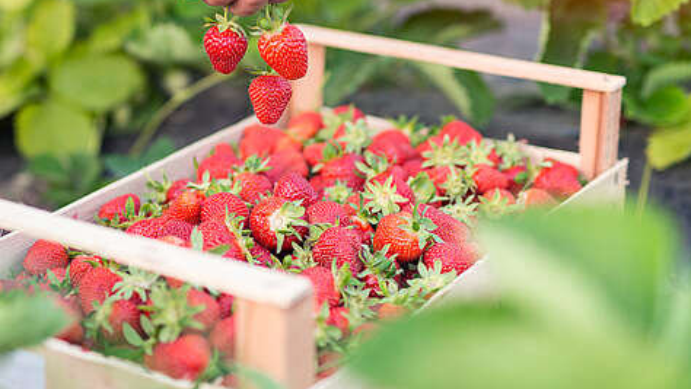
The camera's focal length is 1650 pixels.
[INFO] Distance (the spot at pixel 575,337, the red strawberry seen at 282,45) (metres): 0.40
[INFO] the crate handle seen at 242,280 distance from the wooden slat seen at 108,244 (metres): 0.09
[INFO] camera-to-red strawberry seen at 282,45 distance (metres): 1.09
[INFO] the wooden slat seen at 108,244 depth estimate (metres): 0.91
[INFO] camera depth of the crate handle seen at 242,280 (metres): 0.87
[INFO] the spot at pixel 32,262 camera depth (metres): 1.07
